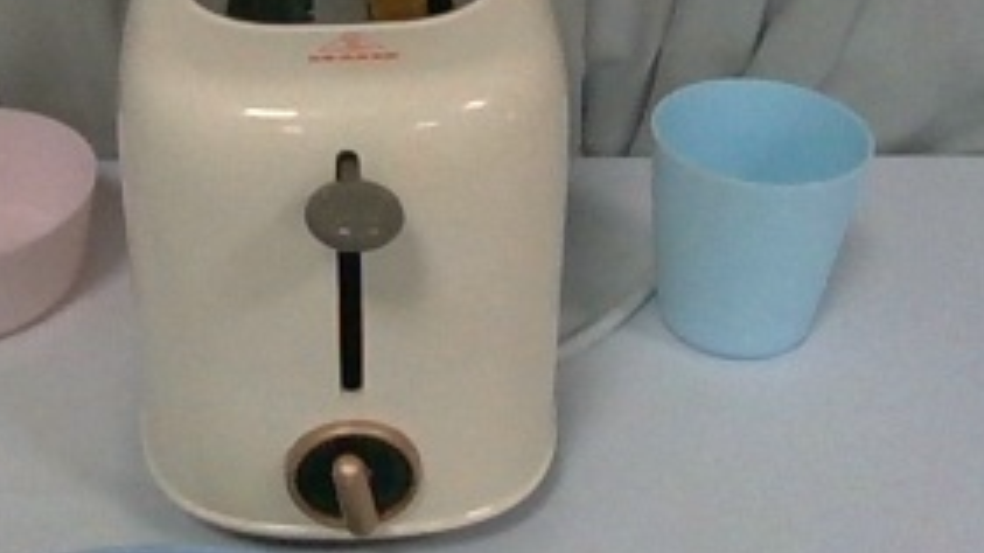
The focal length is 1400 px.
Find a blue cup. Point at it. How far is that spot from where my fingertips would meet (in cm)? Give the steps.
Where the fingertips would meet: pixel (406, 455), depth ≈ 10.0 cm
Blue cup: pixel (758, 239), depth ≈ 47.1 cm
Forward = object depth − fingertip depth = 47.1 − 10.0 = 37.1 cm
Right of the fingertips ≈ 14.8 cm
Down from the fingertips ≈ 1.0 cm
Distance = √(forward² + right² + down²) = √(37.1² + 14.8² + 1.0²) = 40.0 cm
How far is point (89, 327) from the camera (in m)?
0.531
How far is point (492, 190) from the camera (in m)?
0.367
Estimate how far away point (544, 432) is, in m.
0.424
